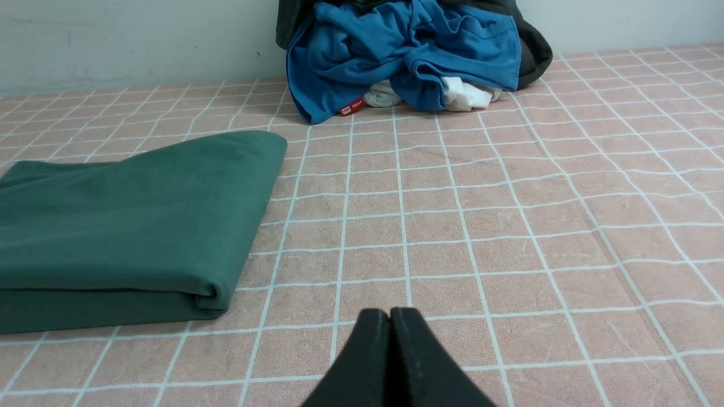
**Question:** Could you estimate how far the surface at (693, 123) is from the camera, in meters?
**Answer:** It's 0.524 meters away.

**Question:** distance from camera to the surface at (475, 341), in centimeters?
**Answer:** It's 31.0 centimeters away.

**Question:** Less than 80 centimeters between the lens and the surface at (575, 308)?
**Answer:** Yes.

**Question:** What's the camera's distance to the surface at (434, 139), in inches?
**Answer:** About 21.2 inches from the camera.

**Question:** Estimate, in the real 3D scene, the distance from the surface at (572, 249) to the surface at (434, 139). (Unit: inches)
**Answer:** About 8.3 inches, straight-line.

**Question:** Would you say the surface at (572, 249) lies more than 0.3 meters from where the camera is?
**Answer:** Yes.

